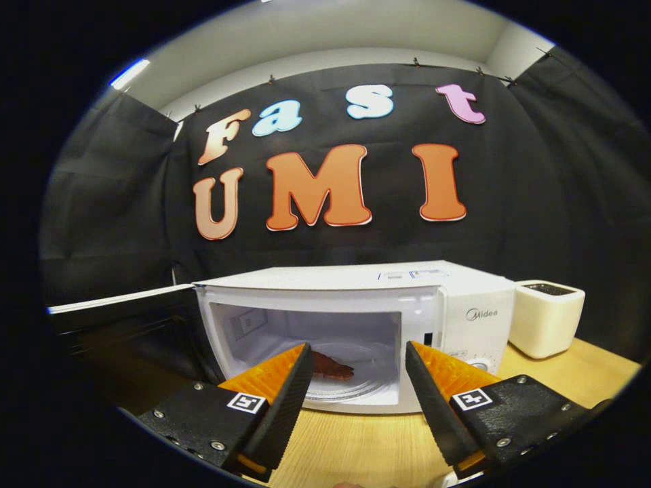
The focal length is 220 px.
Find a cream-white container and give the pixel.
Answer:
(546, 318)

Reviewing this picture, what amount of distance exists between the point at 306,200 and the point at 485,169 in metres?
0.596

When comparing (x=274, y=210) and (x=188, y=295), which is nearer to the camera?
(x=188, y=295)

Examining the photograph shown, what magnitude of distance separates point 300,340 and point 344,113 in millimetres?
809

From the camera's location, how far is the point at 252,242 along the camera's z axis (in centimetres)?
69.6

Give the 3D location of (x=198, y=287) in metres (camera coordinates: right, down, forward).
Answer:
(-0.180, 0.066, 0.257)

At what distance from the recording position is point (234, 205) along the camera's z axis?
71.2 centimetres

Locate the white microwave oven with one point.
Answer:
(354,278)

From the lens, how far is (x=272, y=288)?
0.232 metres

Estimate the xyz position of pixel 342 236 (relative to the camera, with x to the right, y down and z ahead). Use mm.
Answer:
(48, -26, 623)

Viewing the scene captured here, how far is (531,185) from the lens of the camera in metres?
0.456

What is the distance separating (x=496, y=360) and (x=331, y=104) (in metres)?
0.902

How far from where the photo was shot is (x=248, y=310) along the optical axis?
38.2 centimetres

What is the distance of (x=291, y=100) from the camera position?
68.7cm

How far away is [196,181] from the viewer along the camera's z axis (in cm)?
77.6

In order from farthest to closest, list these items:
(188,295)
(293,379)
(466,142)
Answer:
(466,142) > (188,295) > (293,379)

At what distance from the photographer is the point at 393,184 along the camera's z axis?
23.06 inches

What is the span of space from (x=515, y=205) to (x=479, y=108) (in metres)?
0.469
